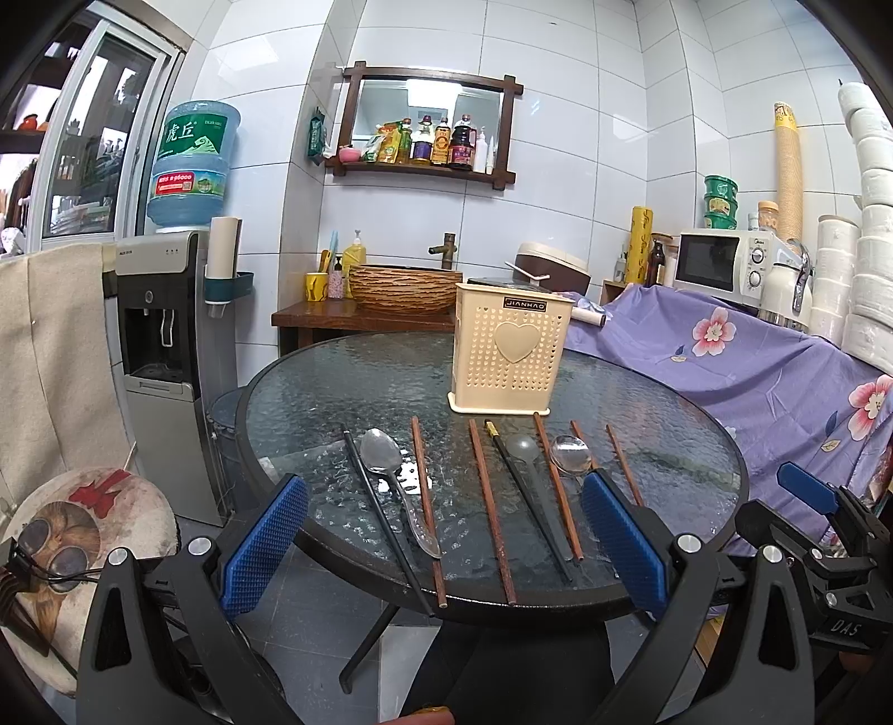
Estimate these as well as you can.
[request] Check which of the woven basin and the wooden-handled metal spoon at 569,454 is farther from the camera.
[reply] woven basin
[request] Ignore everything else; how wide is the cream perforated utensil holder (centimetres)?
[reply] 13.6
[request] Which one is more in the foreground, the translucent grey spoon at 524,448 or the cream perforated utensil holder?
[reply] translucent grey spoon
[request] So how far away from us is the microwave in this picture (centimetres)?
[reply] 82.1
